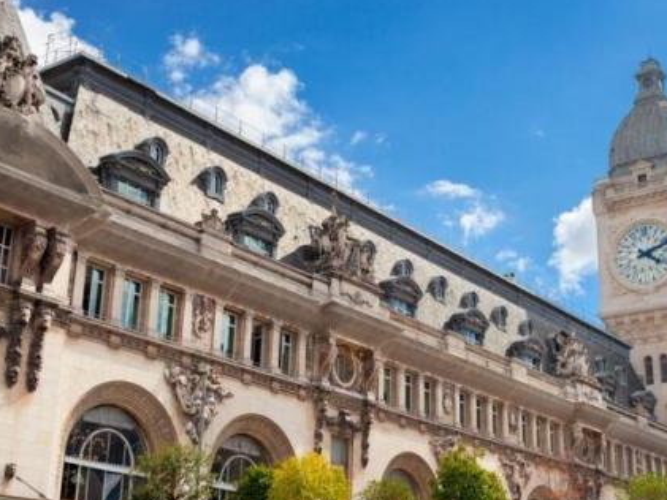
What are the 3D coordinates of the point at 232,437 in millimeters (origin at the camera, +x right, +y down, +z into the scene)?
(-4180, 7765, 47593)

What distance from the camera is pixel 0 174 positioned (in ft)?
126

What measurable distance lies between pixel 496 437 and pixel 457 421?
14.4 ft

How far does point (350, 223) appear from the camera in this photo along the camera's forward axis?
6113cm

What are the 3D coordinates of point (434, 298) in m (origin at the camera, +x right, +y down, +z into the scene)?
(5.81, 2.77, 65.23)

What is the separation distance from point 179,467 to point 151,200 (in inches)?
520

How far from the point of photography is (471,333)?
66.2 m

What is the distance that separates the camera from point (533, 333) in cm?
7552

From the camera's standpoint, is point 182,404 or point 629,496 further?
point 629,496

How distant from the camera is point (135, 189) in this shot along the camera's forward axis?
46.3m

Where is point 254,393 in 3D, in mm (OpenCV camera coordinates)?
(-3303, 6001, 48099)

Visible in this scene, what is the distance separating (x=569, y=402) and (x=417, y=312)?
14859 millimetres

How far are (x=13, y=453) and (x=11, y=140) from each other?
10.4 metres

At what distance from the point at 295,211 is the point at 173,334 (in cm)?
1273

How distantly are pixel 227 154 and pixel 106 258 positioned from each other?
38.5 feet

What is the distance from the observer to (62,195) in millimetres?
39891

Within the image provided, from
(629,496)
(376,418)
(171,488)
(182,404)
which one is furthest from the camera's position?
(629,496)

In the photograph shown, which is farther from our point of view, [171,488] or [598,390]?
[598,390]

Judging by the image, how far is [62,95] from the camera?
4625 centimetres

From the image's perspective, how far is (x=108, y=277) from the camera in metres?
43.7

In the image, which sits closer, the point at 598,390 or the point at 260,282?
the point at 260,282

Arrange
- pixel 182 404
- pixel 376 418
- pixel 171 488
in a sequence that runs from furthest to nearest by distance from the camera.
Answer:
pixel 376 418
pixel 182 404
pixel 171 488

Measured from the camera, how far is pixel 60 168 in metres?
40.4
